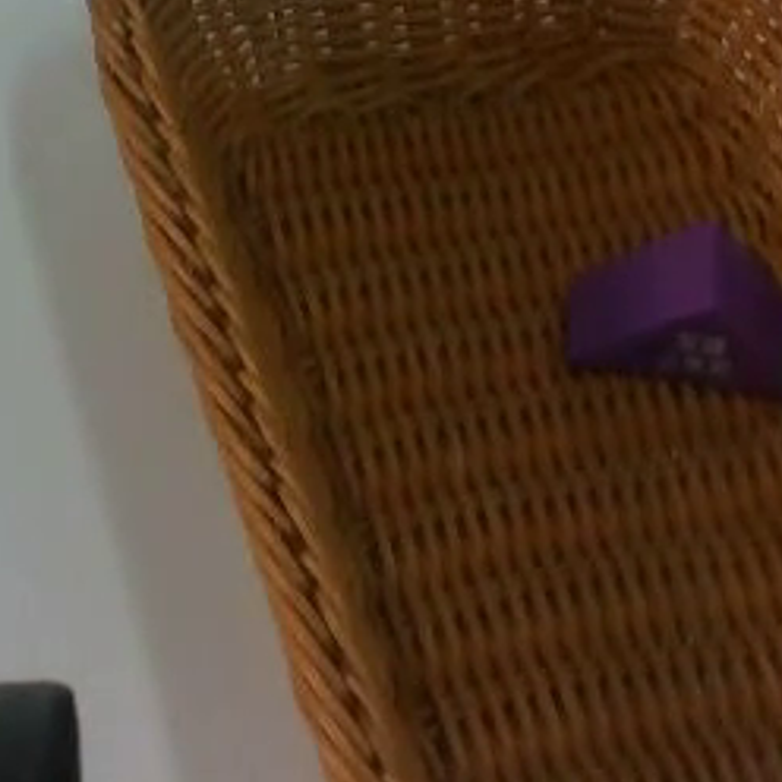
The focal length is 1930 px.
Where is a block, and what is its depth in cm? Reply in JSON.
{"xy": [685, 313], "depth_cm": 47.4}
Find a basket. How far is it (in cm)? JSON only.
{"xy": [162, 165], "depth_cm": 47.1}
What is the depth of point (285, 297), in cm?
51.2
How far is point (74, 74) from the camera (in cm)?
57.5
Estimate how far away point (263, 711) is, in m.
0.438
